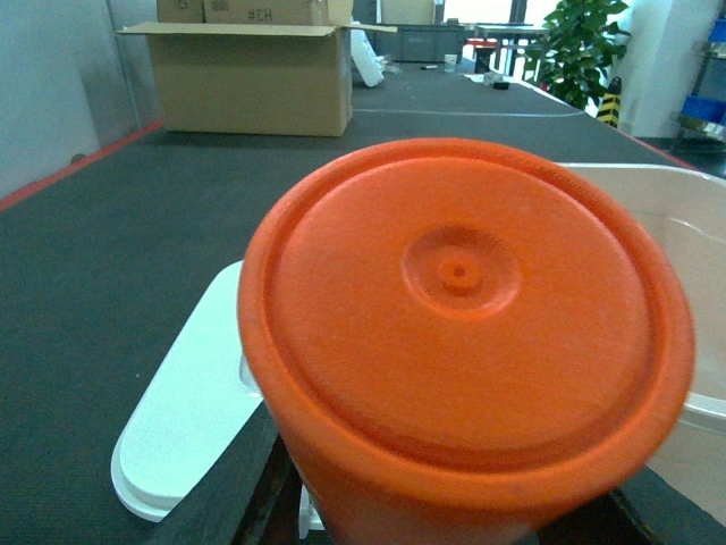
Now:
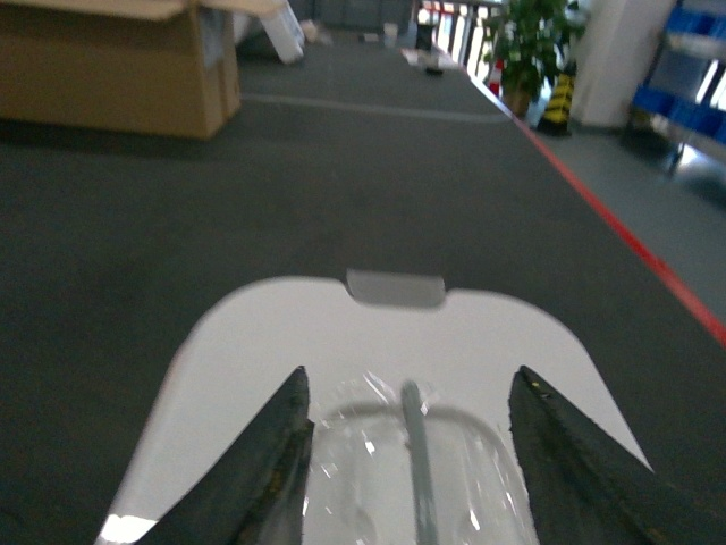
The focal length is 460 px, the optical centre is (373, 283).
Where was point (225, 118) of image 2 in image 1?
[347, 122]
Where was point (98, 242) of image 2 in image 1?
hidden
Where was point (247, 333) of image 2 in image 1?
hidden
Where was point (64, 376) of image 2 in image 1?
hidden
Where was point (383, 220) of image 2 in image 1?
hidden
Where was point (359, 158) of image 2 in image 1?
hidden
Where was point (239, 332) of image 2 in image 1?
hidden
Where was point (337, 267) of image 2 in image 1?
hidden
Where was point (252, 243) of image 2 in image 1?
hidden
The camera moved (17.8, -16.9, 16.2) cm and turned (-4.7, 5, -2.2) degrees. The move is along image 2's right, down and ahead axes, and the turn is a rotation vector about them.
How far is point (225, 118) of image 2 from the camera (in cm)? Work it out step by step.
In image 1: (347, 122)
Lens distortion: small
Corrected for the turn = (347, 122) rotated by (4.7, -5, 2.2) degrees = (312, 75)
Disparity in x = 312 - 225 = 87 px
Pixels from centre = 312 - 373 = -61 px
Depth = (focal length * move right - pixels from centre * move ahead) / disparity = (460 * 17.8 - (-61) * 16.2) / 87 = (8188 - (-988.2)) / 87 = 9176.2 / 87 = 105.5 cm
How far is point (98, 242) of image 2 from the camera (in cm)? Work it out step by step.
In image 1: hidden, so can't triangulate
Estimated depth: about 61.2 cm
